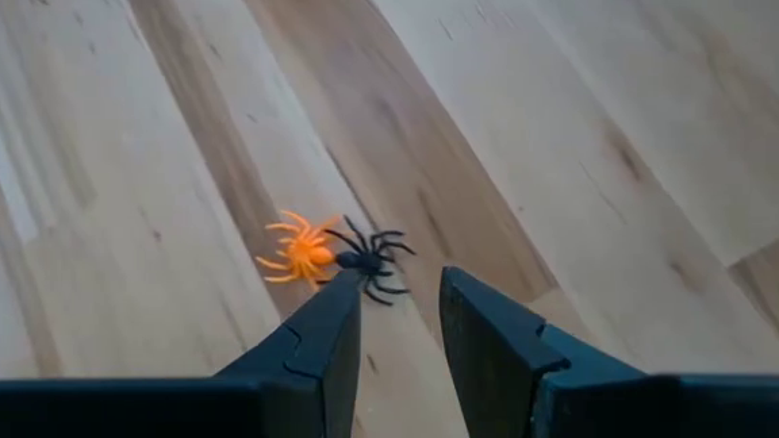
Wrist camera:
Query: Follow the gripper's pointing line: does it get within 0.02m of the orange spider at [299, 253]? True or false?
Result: false
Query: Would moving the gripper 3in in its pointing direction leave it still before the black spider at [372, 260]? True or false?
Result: false
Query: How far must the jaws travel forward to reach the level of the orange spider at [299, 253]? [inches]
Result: 1.8
